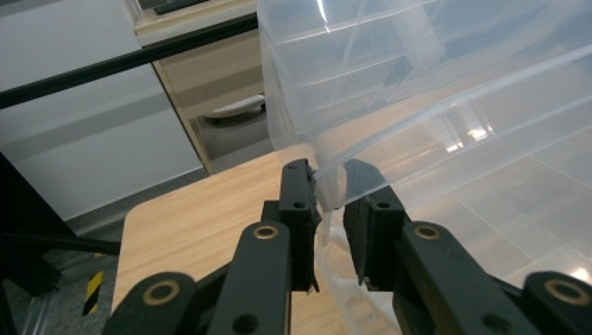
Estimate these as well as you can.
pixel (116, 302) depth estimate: 0.352 m
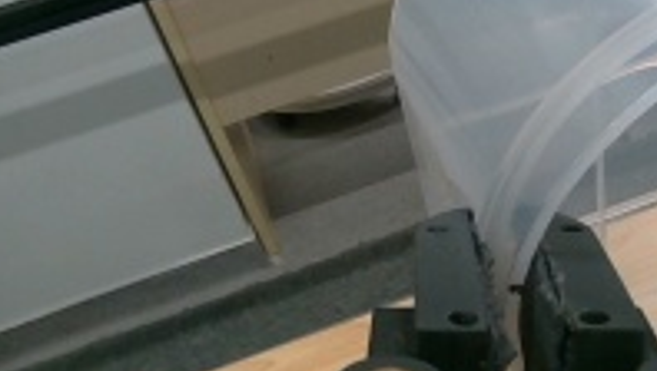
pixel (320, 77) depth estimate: 1.419 m
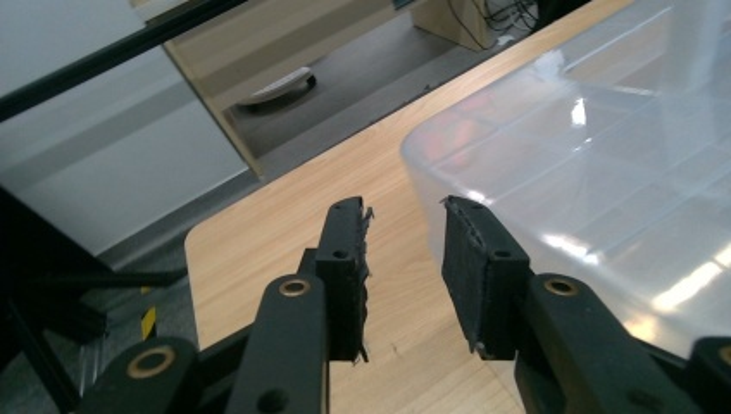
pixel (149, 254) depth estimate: 1.465 m
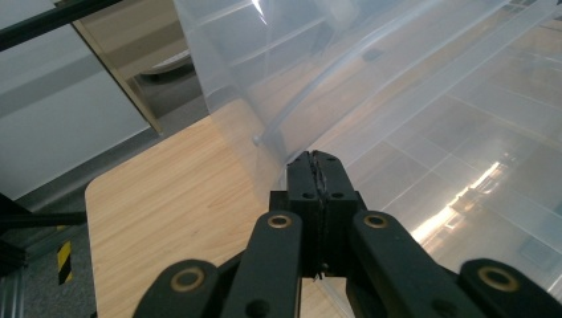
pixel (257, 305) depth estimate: 0.049 m
